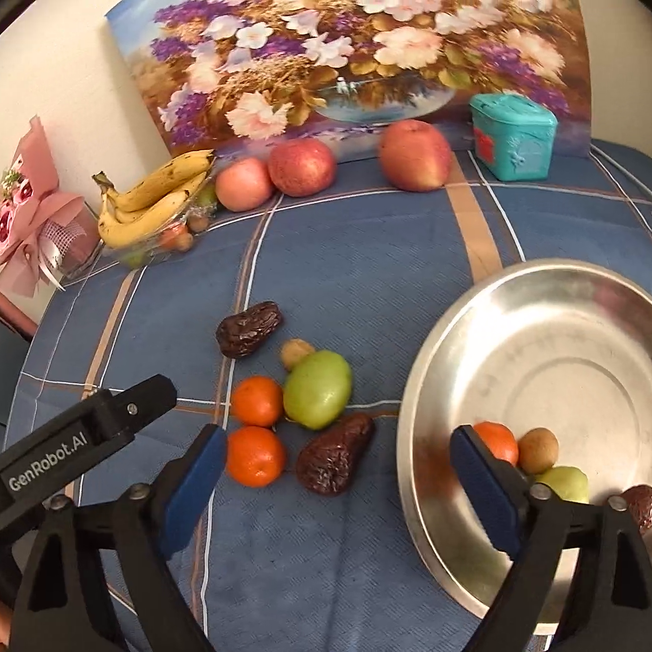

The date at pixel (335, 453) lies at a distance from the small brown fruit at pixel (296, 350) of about 7.7 cm.
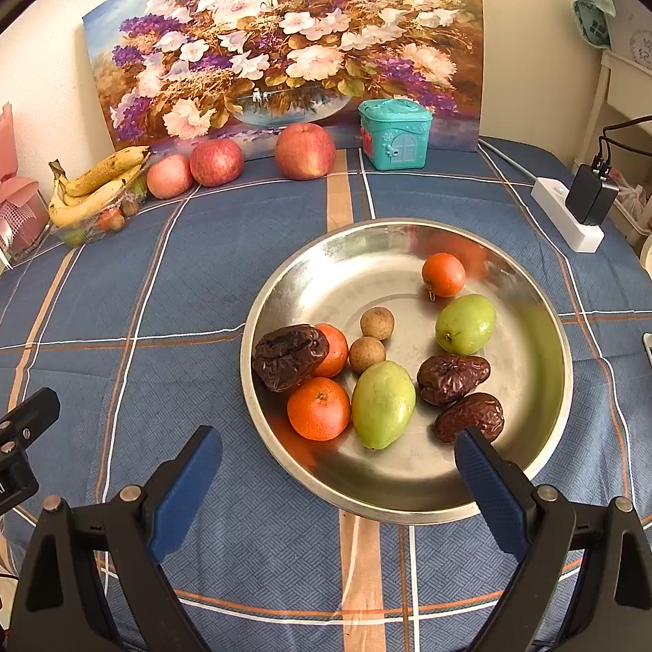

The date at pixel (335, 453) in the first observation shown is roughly 3.0 cm across.
